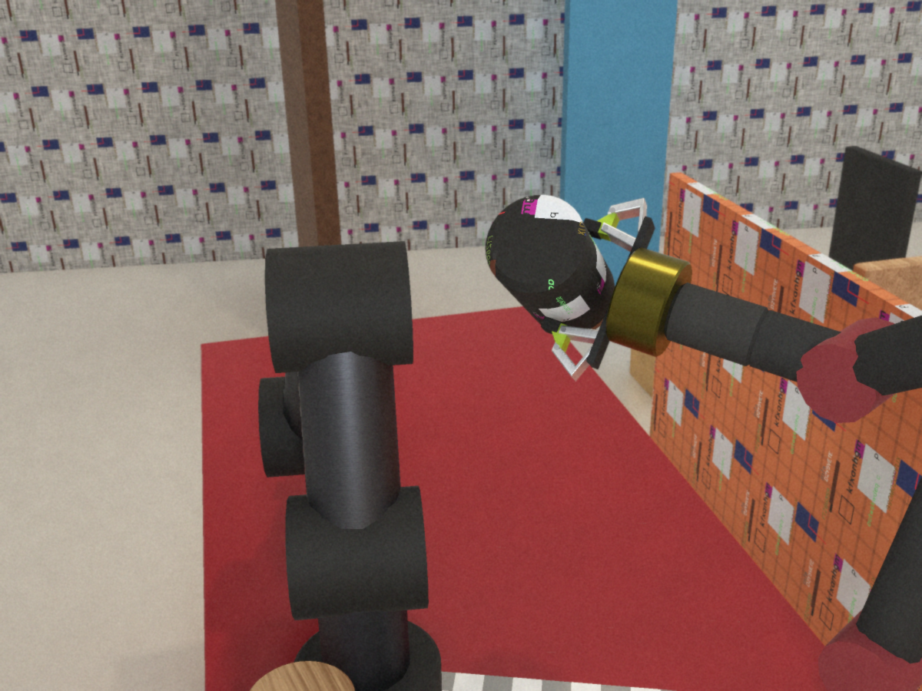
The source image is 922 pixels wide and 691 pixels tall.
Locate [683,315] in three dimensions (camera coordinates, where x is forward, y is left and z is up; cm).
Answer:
(71.4, -16.5, 2.3)

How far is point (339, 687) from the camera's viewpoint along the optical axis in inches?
26.92

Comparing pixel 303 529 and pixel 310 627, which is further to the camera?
pixel 310 627

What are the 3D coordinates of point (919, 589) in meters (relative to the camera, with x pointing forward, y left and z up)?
(0.602, -0.287, -0.153)

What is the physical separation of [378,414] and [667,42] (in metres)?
2.535

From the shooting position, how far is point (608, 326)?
0.731 m

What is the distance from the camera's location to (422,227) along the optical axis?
3.666 m

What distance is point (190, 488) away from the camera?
7.375ft

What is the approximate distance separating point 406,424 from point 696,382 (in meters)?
0.569

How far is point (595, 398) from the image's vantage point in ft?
4.364

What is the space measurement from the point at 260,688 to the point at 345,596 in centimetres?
9.4

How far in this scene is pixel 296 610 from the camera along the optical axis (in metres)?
0.747

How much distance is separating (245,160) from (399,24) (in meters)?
0.731

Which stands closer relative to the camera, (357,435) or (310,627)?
(357,435)

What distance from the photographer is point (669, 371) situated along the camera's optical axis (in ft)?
5.579

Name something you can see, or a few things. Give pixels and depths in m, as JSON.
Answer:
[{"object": "jar", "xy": [550, 262], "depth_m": 0.699}]

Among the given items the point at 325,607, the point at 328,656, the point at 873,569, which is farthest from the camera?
the point at 873,569

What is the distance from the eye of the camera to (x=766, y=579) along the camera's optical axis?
98.0cm
